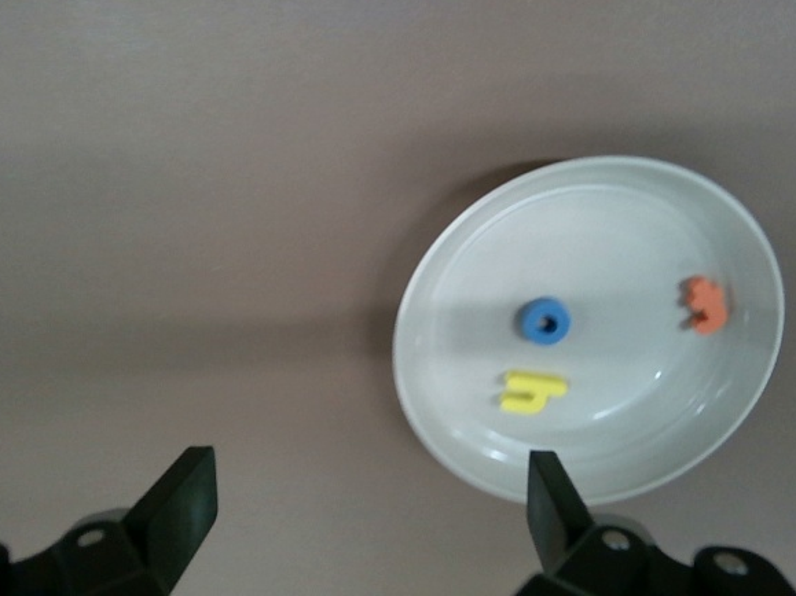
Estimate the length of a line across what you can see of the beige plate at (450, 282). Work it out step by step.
Physical size ≈ 19.7 cm
Opposite edges: (395, 331), (782, 331)
Size in the image = 782 - 395 = 387 px
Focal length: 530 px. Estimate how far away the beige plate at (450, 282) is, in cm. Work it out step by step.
Distance from the camera = focal length × physical size / size in the image = 530 × 19.7 / 387 = 27.0 cm
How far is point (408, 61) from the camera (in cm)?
24.9
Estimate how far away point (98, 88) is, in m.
0.25
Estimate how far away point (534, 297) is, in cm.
28.4
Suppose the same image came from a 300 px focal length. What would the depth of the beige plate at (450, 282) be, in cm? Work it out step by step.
Distance from the camera = focal length × physical size / size in the image = 300 × 19.7 / 387 = 15.3 cm
